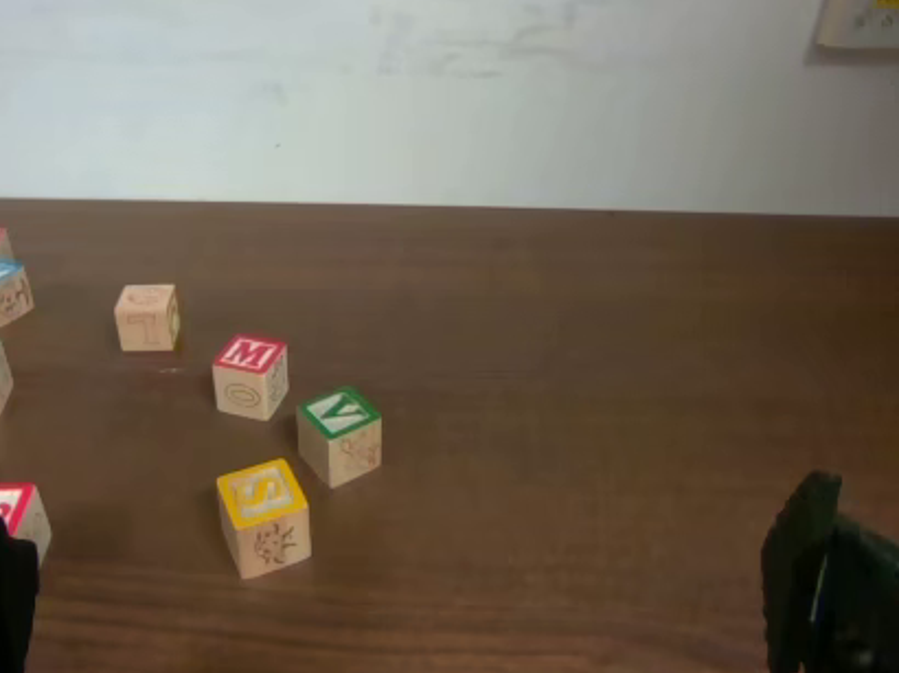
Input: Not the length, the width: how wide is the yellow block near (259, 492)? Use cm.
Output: 3.0 cm
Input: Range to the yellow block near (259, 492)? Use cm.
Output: 29.0 cm
